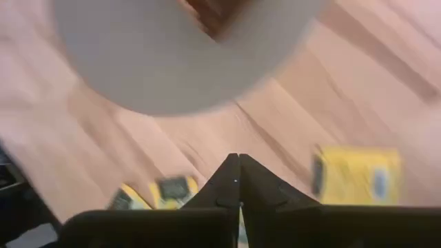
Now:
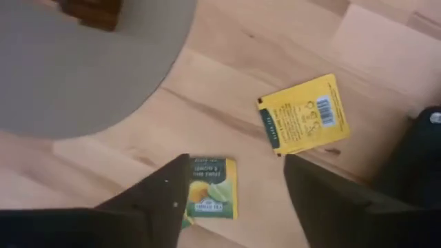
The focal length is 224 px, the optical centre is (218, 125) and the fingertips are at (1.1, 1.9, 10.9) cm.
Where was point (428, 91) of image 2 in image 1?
out of view
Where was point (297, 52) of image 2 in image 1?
[371, 119]
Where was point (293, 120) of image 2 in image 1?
[344, 180]
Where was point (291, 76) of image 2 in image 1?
[355, 135]
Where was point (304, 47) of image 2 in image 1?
[380, 117]
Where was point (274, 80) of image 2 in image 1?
[337, 133]
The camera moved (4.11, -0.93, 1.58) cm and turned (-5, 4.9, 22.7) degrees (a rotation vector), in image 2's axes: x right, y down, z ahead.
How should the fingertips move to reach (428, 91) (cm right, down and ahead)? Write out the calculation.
Same point in image 1: out of view, so can't triangulate
Depth ≈ 20.3 cm
Right of the camera ≈ 19.3 cm
Down from the camera ≈ -3.1 cm
From the fingertips = (right, down, depth) − fingertips = (19.3, -3.1, 20.3) − (1.1, 1.9, 10.9) = (18.2, -5.0, 9.4) cm
Is that point where the fingertips would close? no
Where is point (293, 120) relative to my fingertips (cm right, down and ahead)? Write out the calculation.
Same point in image 1: (344, 180)
Lens distortion: small
Corrected for the turn = (344, 180) rotated by (5, -4.9, -22.7) degrees = (326, 112)
Disparity in x = 326 − 293 = 33 px
Pixels from centre = 326 − 218 = 108 px
Depth = (focal length × move right − pixels from centre × move ahead) ÷ disparity = (224 × 4.11 − 108 × 1.58) ÷ 33 = (920.64 − 170.64) ÷ 33 = 750 ÷ 33 = 22.7 cm
Right of the camera = (x − centre x) × depth ÷ focal length = (293 − 218) × 22.7 ÷ 224 = 7.6 cm
Down from the camera = (y − centre y) × depth ÷ focal length = (120 − 125) × 22.7 ÷ 224 = -0.5 cm
From the fingertips = (right, down, depth) − fingertips = (7.6, -0.5, 22.7) − (1.1, 1.9, 10.9) = (6.5, -2.4, 11.8) cm
Is that point where the fingertips would close? no
